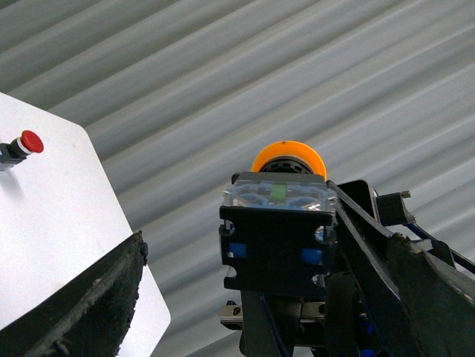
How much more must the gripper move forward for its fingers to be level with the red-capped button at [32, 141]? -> 29.7 cm
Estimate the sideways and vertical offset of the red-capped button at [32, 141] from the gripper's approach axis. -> 28.8 cm to the left and 8.2 cm down
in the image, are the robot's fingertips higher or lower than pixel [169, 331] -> higher
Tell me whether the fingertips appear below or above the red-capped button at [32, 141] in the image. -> below
